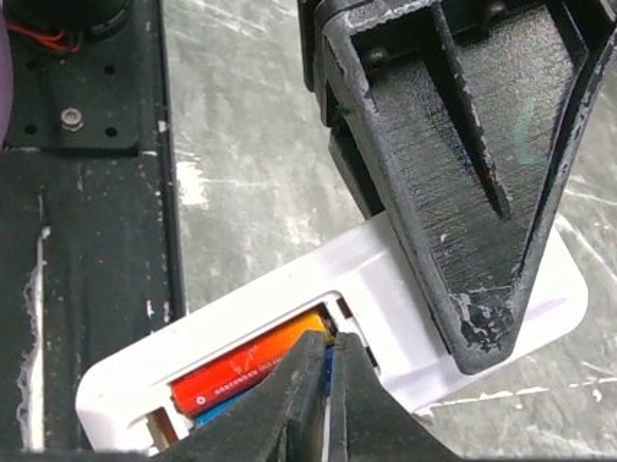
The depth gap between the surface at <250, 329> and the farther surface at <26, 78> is 0.196 m.
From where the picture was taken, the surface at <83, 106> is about 0.356 m away.
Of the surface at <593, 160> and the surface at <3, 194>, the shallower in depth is the surface at <3, 194>.
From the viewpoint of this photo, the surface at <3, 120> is 0.272 m away.
